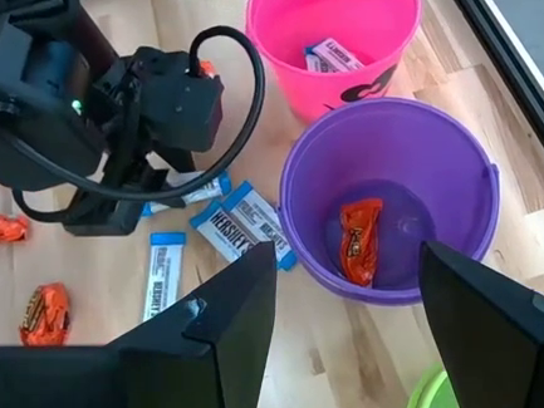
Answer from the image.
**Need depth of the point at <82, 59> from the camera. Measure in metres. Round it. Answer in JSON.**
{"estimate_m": 0.25}

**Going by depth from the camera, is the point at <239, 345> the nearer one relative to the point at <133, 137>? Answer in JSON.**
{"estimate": true}

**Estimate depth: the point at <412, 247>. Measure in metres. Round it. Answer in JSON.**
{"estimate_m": 0.36}

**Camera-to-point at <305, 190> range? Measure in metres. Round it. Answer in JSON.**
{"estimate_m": 0.33}

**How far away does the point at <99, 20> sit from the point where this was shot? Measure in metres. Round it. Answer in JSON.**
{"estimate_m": 0.53}

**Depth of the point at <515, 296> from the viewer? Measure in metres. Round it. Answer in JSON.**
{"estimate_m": 0.07}

